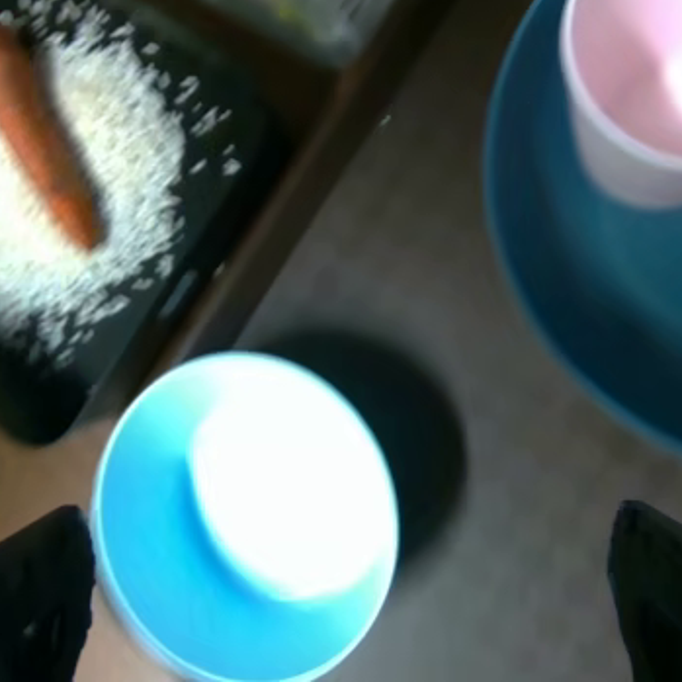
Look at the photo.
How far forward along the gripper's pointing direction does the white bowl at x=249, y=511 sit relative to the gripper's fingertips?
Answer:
about 14.3 cm
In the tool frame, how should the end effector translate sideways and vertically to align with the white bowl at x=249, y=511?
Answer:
left by 3.8 cm / down by 11.4 cm
